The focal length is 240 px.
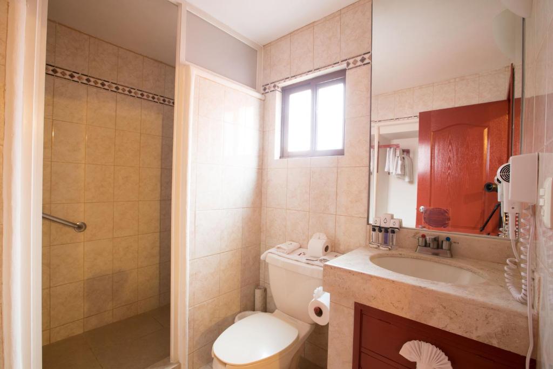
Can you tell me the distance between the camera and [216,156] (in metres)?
1.60

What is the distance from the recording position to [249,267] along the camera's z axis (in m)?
1.86

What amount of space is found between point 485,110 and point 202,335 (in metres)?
1.99

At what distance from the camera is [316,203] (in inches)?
63.4

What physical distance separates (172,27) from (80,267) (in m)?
1.94

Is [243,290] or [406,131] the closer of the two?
[406,131]

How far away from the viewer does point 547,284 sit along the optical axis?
1.55 feet

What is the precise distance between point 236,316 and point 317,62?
1856 millimetres

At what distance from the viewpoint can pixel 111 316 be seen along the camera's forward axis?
78.6 inches

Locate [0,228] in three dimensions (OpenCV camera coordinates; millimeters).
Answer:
(-994, 158, 863)

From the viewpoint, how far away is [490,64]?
3.56 feet

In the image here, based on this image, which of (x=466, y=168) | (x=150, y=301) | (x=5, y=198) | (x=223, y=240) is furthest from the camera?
(x=150, y=301)

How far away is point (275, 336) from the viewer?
1241 mm

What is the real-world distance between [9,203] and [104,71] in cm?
152

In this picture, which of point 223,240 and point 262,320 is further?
point 223,240

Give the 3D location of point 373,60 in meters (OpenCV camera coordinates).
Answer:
(0.56, -0.72, 1.39)

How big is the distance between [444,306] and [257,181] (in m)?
1.39

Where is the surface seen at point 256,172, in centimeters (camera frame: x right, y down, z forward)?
(-16, -10, 188)

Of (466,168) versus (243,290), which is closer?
(466,168)

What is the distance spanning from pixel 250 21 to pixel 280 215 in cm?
139

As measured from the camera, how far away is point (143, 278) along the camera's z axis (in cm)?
218

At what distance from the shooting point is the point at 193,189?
1488mm

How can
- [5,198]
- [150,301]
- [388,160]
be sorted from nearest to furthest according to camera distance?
[5,198], [388,160], [150,301]
